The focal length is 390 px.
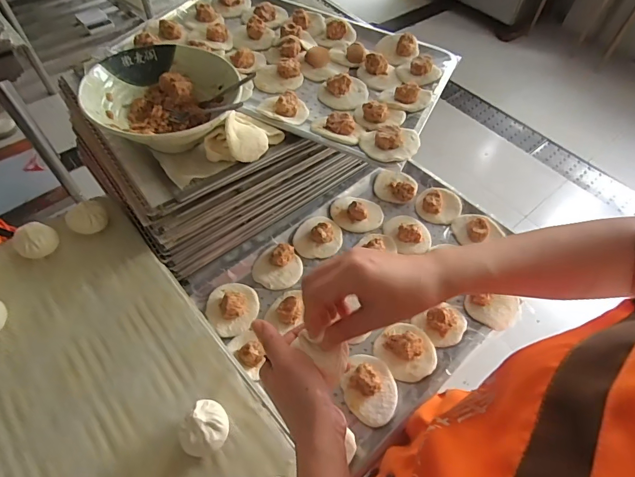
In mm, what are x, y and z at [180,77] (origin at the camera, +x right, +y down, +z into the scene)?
(-212, -250, 597)

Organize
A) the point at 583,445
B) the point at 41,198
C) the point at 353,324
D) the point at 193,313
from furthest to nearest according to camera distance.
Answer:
the point at 41,198 → the point at 193,313 → the point at 353,324 → the point at 583,445

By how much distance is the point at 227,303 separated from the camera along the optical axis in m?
0.628

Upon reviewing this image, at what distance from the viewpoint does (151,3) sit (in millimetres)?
2050

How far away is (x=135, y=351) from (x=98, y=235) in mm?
208

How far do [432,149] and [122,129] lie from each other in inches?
65.19

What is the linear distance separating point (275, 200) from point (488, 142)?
1.712 m

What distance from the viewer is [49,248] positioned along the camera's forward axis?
555mm

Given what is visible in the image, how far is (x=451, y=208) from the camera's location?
797mm

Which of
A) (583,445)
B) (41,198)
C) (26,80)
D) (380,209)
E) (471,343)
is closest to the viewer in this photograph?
(583,445)

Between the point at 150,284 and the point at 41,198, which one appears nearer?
the point at 150,284

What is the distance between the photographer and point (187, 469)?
433 millimetres

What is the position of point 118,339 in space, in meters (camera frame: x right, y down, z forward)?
(-0.264, 0.133, 0.510)

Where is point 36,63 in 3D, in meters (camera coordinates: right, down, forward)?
(-1.294, -0.807, 1.773)

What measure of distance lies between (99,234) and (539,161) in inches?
80.11

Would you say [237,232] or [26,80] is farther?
[26,80]

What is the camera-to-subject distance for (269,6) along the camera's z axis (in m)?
0.796

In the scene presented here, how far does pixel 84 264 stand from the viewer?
57.3 centimetres

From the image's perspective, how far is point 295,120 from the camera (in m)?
0.641

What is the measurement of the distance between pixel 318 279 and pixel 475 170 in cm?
182.6

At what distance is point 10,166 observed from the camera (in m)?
1.444

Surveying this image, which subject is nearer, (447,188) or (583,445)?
(583,445)

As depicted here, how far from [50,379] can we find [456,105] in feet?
7.408
